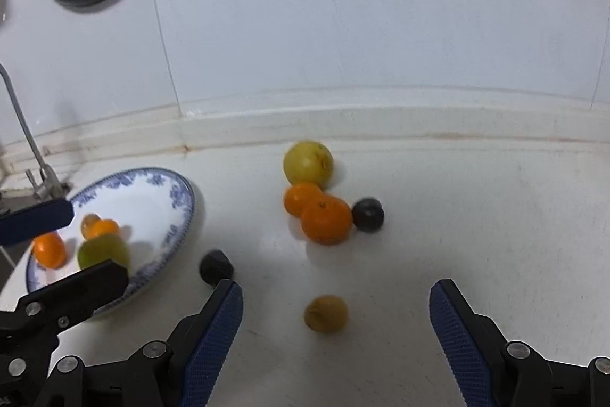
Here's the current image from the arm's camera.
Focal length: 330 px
How wide does the hand have to open to take the yellow fruit seen at x=308, y=161? (Unit: inches) Return JSON. Answer: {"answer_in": 1.9}
